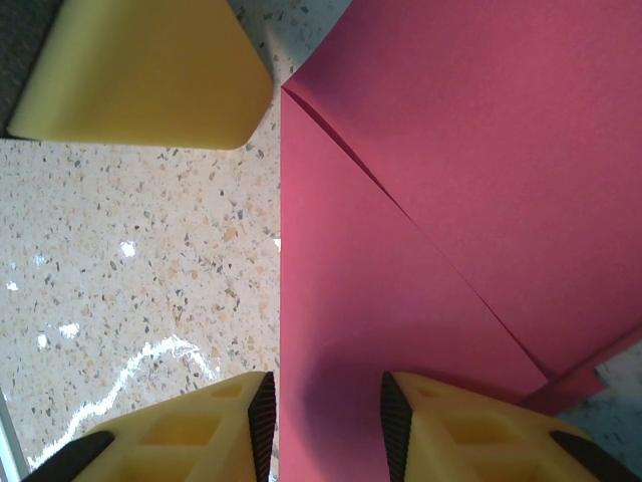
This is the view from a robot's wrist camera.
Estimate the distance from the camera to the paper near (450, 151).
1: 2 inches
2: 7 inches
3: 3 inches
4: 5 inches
3
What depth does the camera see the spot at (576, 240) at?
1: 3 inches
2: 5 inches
1
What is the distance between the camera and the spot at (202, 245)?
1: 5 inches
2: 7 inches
1
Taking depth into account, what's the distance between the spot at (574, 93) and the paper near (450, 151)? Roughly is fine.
1 inch
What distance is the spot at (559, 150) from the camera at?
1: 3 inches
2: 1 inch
1
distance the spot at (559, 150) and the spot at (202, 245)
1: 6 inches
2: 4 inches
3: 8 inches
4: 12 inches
2
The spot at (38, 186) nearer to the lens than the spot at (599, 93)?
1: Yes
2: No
2
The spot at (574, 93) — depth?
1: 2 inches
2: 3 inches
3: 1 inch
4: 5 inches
2
